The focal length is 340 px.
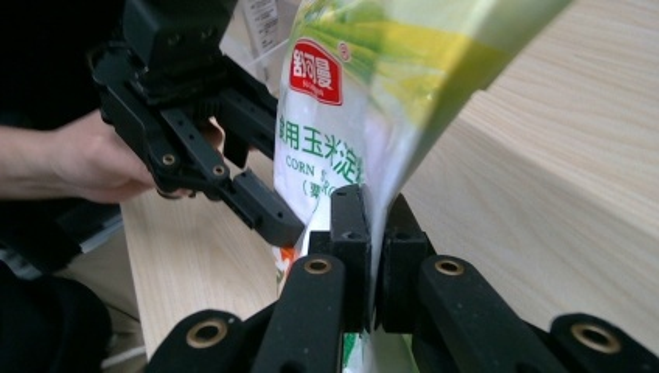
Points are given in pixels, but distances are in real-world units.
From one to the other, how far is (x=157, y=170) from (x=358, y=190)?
10.6cm

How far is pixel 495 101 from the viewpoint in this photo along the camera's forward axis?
289 mm

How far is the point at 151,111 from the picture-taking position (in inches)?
6.72

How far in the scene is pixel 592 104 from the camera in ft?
0.847

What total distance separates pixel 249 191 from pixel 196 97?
0.072 metres

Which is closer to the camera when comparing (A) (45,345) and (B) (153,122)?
(B) (153,122)

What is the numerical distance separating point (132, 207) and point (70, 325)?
0.406ft

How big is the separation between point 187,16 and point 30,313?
0.318 meters

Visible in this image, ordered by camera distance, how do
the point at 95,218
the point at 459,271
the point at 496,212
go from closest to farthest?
the point at 459,271
the point at 496,212
the point at 95,218

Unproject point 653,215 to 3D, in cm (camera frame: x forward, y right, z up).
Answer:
(19.7, 19.1, -1.7)

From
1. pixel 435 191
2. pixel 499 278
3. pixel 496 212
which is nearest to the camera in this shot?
pixel 499 278

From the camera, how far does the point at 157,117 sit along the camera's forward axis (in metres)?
0.171

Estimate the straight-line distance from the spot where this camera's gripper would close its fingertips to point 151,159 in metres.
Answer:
0.105

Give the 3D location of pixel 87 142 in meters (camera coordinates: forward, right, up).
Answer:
(0.216, -0.155, 0.029)

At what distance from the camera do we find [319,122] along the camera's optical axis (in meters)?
0.121

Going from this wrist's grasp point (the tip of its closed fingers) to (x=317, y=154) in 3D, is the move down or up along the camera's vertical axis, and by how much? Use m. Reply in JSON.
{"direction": "up", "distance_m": 0.019}

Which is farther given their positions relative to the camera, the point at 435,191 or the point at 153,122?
the point at 435,191

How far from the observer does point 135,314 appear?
37.2 cm

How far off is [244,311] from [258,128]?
0.126 m

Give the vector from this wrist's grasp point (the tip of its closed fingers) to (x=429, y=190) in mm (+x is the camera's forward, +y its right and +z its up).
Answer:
(139, 66, 4)

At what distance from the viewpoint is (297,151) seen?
142 millimetres

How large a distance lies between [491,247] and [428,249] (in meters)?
0.160

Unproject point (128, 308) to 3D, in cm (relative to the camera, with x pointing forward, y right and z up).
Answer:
(37.4, -22.4, -13.6)

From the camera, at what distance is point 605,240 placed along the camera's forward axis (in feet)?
0.644

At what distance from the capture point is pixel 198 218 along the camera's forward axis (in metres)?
0.301

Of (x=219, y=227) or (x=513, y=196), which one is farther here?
(x=219, y=227)

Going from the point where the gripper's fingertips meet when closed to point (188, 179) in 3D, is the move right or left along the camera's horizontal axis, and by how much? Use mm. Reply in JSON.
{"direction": "left", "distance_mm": 74}
